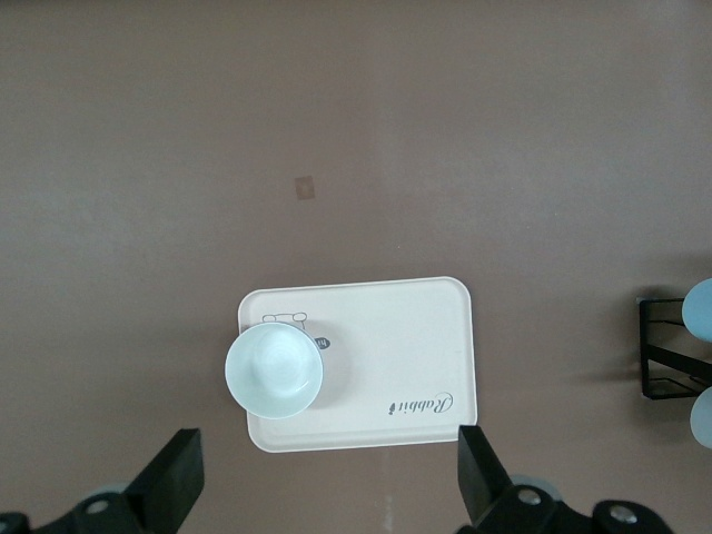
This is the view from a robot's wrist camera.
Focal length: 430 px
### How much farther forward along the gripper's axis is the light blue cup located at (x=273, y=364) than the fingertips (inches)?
15.4 inches along the approach axis.

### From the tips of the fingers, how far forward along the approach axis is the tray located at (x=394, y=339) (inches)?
Roughly 16.0 inches ahead of the tips.

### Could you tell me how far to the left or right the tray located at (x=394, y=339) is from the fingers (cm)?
Maybe 5.6 centimetres to the right.

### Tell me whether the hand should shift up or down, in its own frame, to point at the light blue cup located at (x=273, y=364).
For pointing at the light blue cup located at (x=273, y=364), the required vertical shift in the gripper's own frame is down.

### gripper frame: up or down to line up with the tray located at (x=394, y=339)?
To aim directly at the tray located at (x=394, y=339), the end effector must shift, in its own frame, down.

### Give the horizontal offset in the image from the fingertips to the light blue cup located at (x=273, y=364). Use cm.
For the light blue cup located at (x=273, y=364): 10.3 centimetres to the left.

